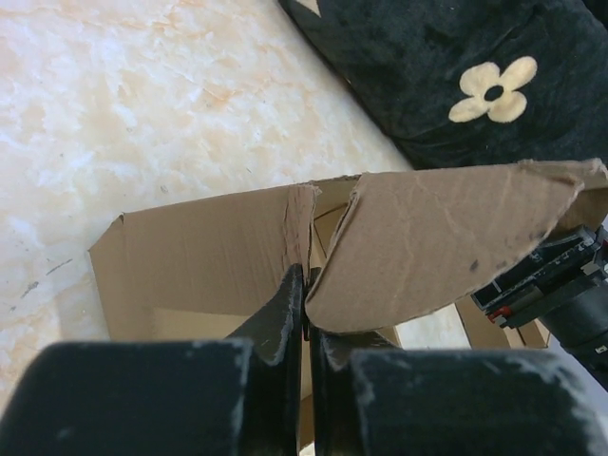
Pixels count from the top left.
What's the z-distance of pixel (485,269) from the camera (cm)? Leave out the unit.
8.8
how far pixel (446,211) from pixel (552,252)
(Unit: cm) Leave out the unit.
22.8
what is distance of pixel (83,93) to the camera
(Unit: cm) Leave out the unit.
31.7
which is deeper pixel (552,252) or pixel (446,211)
pixel (552,252)
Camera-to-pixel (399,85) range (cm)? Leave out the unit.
53.4
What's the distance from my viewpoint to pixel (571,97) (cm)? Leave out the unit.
51.4
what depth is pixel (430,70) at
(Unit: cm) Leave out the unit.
50.6
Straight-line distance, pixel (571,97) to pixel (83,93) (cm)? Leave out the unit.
60.1
